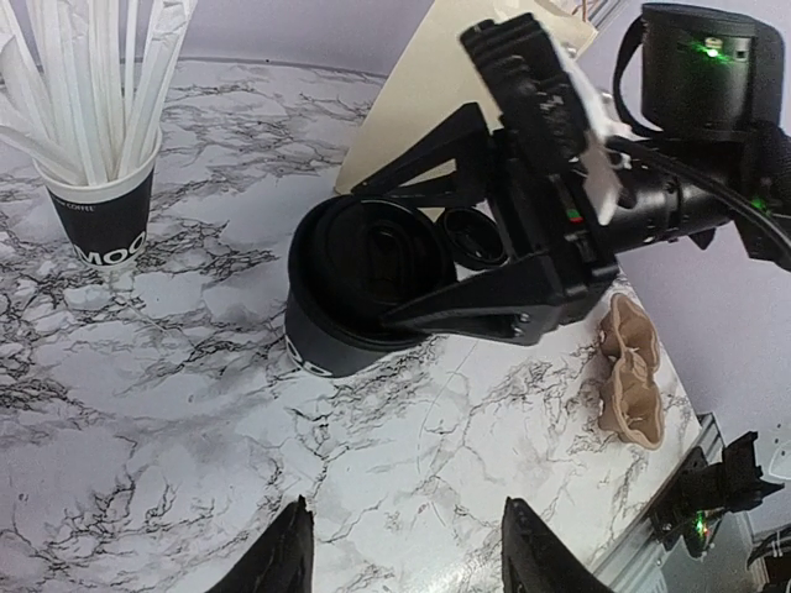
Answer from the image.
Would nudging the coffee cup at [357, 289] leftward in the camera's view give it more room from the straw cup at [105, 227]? no
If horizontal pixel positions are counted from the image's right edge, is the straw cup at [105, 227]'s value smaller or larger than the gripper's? larger
